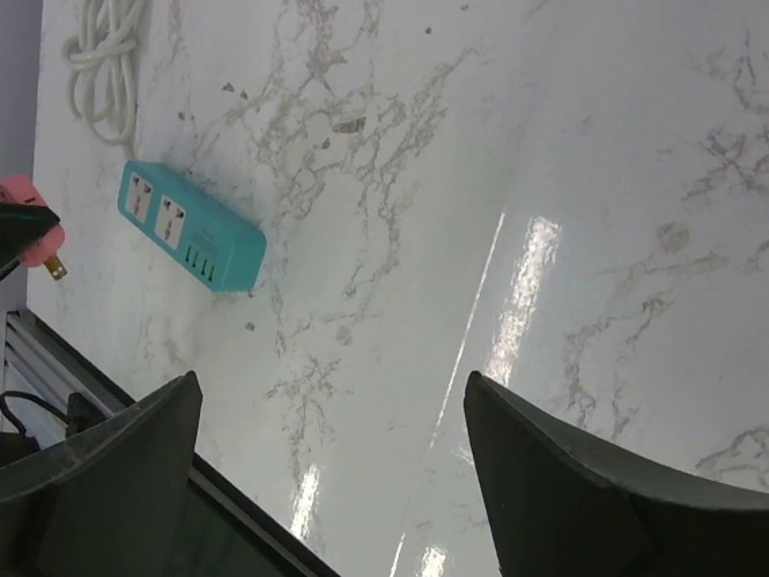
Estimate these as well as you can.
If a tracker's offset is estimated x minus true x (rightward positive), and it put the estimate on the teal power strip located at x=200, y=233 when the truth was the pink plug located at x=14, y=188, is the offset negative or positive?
Positive
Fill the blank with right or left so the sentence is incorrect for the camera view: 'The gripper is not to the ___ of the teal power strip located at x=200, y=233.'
Right
